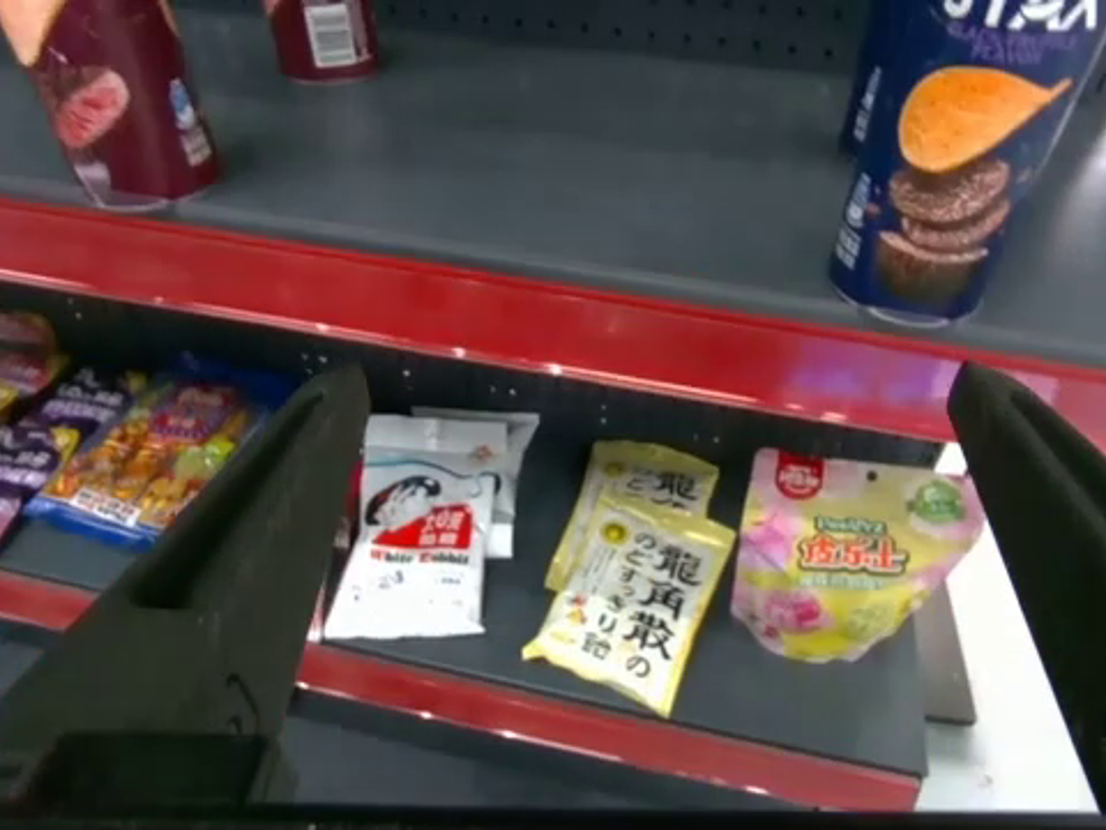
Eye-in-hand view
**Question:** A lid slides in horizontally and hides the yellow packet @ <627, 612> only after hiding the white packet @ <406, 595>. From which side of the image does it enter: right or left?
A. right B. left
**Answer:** B.

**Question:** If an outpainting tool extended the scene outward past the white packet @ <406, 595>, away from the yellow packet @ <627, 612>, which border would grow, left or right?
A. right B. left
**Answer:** B.

